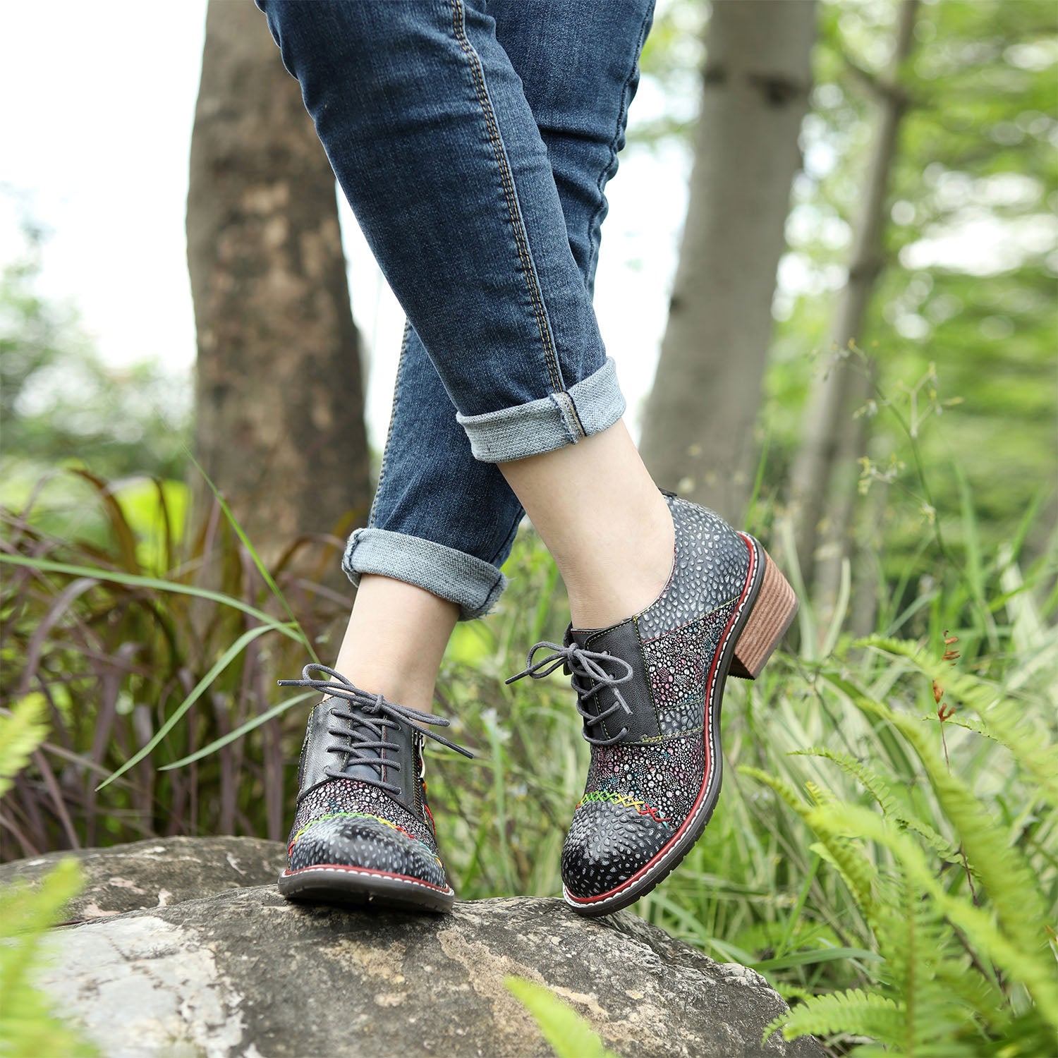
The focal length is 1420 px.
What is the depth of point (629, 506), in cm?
78.5
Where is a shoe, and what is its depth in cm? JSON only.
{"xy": [664, 706], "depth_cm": 79.8}
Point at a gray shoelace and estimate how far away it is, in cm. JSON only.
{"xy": [366, 724], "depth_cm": 77.9}
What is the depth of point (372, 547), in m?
0.83
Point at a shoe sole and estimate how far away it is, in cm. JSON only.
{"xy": [730, 659], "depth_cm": 84.8}
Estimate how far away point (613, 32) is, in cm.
81.4
